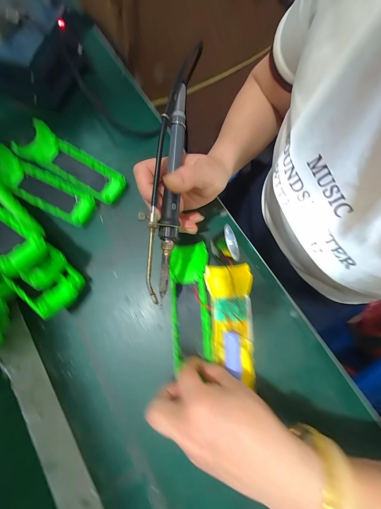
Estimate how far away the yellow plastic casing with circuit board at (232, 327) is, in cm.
25.0
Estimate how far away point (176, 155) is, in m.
0.195
